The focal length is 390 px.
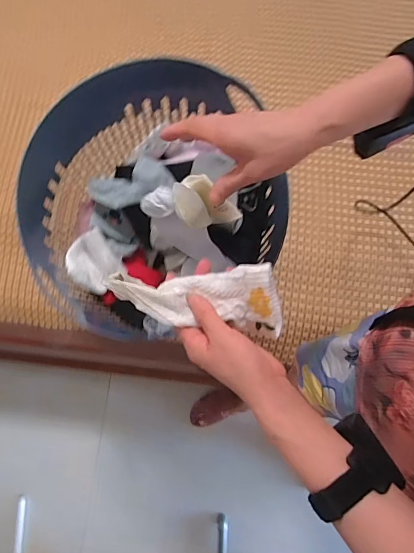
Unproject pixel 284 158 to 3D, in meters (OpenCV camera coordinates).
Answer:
(0.069, -0.104, 0.367)

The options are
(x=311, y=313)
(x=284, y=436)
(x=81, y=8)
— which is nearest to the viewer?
(x=284, y=436)

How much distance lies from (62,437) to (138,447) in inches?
9.76

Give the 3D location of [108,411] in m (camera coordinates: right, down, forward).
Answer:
(-0.332, 0.456, 1.242)

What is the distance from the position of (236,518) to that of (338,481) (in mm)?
1045

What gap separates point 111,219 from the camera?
650mm

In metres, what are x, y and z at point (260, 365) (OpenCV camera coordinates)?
(0.045, 0.076, 0.325)

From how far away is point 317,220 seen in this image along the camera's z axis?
2.709 feet

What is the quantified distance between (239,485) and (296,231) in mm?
849

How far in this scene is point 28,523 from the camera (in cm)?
104.7

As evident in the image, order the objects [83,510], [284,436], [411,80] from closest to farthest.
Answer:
[284,436], [411,80], [83,510]

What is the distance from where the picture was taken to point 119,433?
4.001ft

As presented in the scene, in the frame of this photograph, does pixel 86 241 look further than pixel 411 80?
Yes

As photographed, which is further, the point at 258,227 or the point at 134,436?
the point at 134,436

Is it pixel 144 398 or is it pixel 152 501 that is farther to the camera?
pixel 144 398

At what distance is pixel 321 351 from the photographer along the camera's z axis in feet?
2.012

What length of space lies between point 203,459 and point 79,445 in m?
0.405

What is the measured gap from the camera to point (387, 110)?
1.168 feet

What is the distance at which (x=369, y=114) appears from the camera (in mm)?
353

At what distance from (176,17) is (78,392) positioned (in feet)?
4.410

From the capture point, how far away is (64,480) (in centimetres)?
112.0

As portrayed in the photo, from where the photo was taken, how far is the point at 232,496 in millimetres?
1171

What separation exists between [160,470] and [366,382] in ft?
3.097
